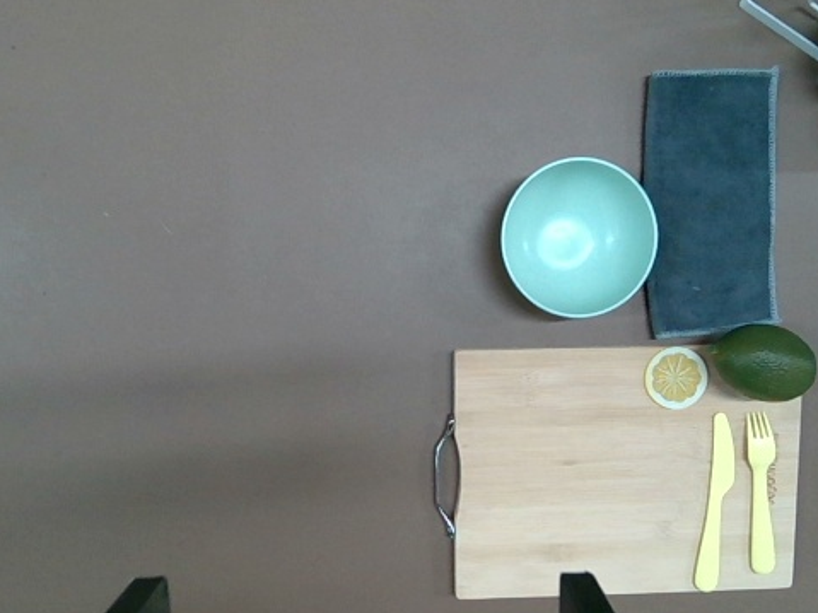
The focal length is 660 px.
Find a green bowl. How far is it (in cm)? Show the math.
Pixel: (579, 226)
Edge pixels: (578, 157), (578, 316)
Apparent size = 316 - 157 = 159 px
Real size ≈ 13.5 cm
Distance = focal length × real size / apparent size = 660 × 13.5 / 159 = 56.0 cm
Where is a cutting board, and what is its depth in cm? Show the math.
Pixel: (583, 477)
Edge pixels: (459, 474), (796, 468)
Apparent size = √((796 - 459)² + (474 - 468)²) = 337 px
Real size ≈ 32.2 cm
Distance = focal length × real size / apparent size = 660 × 32.2 / 337 = 63.1 cm
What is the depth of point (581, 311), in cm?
57.2
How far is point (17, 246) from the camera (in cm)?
58.2
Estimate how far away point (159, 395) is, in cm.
59.9
